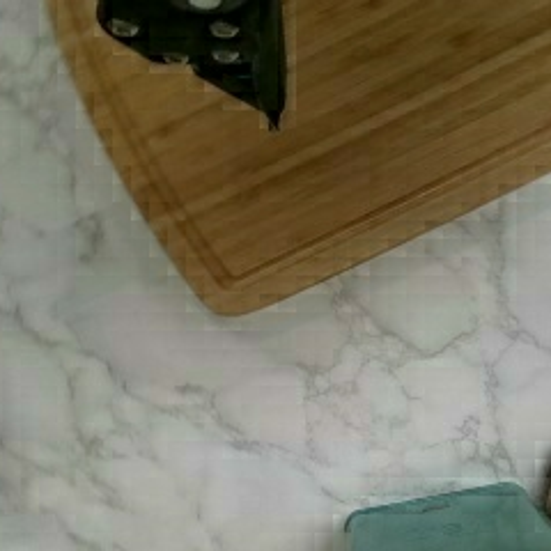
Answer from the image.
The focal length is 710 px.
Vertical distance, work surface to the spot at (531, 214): 0 mm.
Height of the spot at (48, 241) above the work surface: 0 mm.
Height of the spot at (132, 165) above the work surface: 20 mm.
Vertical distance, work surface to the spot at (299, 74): 23 mm.
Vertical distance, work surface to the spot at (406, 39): 23 mm.
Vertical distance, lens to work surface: 445 mm.
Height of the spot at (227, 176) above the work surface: 22 mm.
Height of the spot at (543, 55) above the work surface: 22 mm.
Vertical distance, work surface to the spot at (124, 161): 20 mm.
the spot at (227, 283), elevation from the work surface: 20 mm.
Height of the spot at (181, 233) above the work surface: 20 mm.
